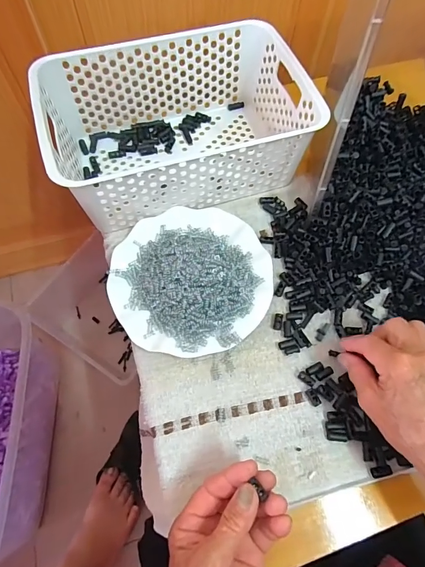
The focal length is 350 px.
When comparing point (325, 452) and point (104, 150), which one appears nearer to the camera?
point (325, 452)

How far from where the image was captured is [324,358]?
38.7 cm

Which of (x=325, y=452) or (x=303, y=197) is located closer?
(x=325, y=452)

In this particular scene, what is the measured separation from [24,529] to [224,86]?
34.66 inches

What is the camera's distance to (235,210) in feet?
1.538

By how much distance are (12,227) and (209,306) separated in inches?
25.27

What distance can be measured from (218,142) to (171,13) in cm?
19.2

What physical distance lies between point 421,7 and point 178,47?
46.7 centimetres

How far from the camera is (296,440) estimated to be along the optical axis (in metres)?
0.356

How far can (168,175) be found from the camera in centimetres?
37.8

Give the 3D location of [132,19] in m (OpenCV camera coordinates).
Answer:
(-0.112, -0.371, 0.495)

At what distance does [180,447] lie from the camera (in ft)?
1.150

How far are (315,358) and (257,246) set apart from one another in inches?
5.68

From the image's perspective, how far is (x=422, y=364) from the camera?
28.9 centimetres

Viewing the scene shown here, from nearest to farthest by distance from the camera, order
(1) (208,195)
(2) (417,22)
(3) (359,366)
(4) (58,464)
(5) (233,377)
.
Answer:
(3) (359,366), (5) (233,377), (1) (208,195), (2) (417,22), (4) (58,464)

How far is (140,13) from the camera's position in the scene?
1.612 ft

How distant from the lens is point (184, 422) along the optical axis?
0.360 meters

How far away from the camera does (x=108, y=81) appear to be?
459mm

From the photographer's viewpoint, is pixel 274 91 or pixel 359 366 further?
pixel 274 91

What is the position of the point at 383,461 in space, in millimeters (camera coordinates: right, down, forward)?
(166, 173, 343)

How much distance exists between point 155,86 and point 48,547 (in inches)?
35.25

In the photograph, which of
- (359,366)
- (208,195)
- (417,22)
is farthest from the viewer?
(417,22)

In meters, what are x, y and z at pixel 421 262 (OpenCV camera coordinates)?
(0.238, -0.024, 0.402)
